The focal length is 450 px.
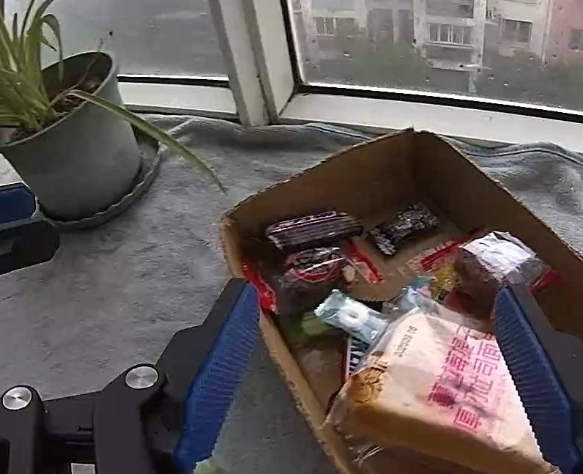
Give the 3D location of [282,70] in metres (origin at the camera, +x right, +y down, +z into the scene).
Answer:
(-0.012, -0.162, 0.425)

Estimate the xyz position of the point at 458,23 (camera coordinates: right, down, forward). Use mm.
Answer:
(141, -183, 338)

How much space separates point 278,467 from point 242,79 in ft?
1.061

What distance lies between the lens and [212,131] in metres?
0.458

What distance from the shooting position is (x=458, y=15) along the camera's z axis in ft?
1.087

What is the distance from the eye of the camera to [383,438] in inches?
7.96

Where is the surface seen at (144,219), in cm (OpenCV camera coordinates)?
(-13.7, -1.3, 40.6)

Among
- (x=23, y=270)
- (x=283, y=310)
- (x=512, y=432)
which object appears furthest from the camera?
(x=23, y=270)

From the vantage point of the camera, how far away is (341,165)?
320 mm

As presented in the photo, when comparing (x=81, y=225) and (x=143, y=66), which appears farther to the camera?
(x=143, y=66)

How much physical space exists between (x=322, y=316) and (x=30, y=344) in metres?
0.260

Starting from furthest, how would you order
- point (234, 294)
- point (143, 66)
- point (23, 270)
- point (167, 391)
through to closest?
point (143, 66), point (23, 270), point (234, 294), point (167, 391)

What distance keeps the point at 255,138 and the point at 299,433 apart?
28.2 centimetres

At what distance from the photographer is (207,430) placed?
0.083m

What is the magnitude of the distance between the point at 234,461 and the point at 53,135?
0.914ft

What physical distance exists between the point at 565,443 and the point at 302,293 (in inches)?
9.02

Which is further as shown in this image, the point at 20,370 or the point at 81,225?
the point at 81,225

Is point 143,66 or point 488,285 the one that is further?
point 143,66

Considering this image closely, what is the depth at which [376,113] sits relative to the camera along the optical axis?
416 mm

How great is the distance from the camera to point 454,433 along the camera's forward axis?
7.27 inches

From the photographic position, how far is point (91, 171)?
0.381 meters

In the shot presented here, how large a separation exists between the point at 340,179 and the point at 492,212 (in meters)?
0.112

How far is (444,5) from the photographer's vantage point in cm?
33.0
